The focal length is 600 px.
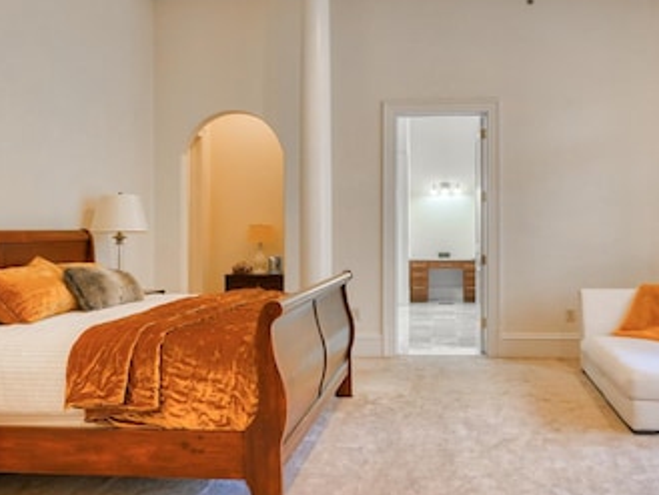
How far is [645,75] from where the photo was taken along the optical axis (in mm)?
4933

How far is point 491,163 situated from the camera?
520 cm

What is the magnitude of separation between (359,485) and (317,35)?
3468mm

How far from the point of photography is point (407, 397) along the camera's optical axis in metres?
4.08

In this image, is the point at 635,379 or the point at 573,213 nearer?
the point at 635,379

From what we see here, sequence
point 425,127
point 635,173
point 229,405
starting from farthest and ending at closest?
point 425,127 > point 635,173 > point 229,405

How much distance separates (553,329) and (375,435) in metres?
2.54

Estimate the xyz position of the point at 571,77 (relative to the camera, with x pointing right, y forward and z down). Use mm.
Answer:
(2181, 5062, -1532)

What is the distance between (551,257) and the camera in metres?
5.16

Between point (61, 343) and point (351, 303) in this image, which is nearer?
point (61, 343)

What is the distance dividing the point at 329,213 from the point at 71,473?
108 inches

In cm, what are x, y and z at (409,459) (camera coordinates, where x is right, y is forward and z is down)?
(41, 299, 104)

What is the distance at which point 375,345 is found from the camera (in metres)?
5.44

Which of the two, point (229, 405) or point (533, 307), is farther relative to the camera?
point (533, 307)

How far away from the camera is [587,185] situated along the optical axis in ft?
16.7

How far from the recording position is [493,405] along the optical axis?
3812 millimetres

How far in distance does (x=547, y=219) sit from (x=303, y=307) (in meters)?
3.00

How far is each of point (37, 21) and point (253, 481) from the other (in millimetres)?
3376

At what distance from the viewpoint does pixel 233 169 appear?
24.7 ft

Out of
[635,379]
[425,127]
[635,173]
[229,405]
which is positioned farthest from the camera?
[425,127]

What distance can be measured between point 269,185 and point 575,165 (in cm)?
377

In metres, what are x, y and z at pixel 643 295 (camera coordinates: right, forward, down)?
(2.35, 4.21, 0.36)

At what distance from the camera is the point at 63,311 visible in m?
3.46
